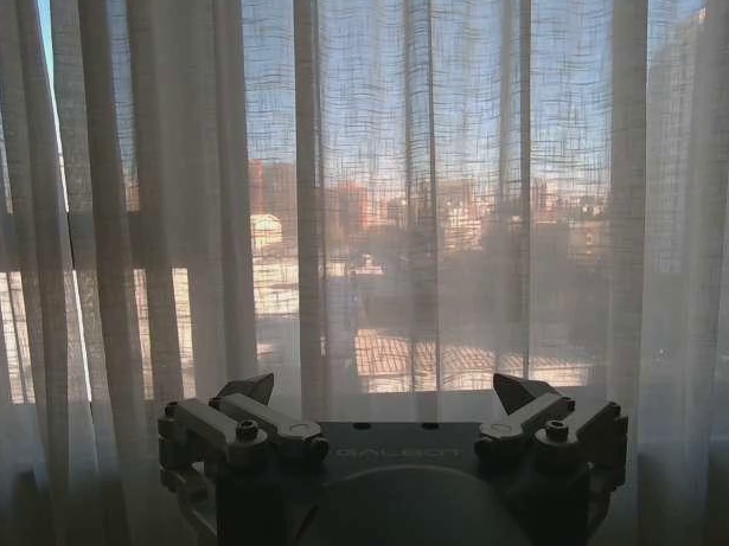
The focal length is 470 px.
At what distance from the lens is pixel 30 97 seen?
87.4 cm

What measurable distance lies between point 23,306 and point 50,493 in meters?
0.393

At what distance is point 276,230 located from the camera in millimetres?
929

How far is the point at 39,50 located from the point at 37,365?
61.6cm

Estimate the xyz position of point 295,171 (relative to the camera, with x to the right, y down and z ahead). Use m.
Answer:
(-0.137, -0.204, 0.926)

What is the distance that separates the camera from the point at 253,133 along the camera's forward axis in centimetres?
91.3

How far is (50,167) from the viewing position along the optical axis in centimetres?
89.0

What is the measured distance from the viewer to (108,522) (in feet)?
3.105

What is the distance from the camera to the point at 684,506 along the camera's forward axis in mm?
998

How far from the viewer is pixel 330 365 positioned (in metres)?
0.942

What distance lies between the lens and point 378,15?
0.932 metres

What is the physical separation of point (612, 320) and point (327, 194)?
64.7cm

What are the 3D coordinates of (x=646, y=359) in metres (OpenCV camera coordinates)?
(0.596, 0.183, 0.969)

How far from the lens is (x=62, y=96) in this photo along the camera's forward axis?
87.1 cm

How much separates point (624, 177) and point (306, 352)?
0.740 meters

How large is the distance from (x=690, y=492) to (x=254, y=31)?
4.367ft

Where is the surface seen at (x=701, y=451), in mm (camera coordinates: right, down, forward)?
(720, 384, 978)

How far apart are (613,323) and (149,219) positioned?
966mm
